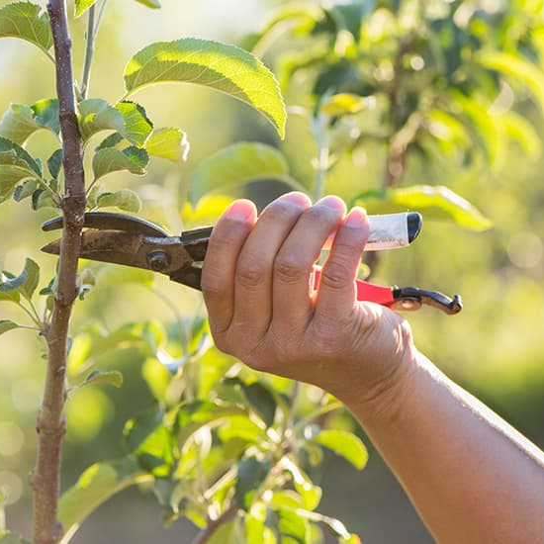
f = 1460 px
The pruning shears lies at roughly 70.6 centimeters from the camera.
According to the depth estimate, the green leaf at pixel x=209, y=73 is 67.1 centimeters from the camera.
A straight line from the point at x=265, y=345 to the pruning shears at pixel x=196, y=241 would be 6.3 centimeters long.
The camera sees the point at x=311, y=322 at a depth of 68.2 centimeters.
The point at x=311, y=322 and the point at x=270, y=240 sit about 4.7 centimeters from each other.
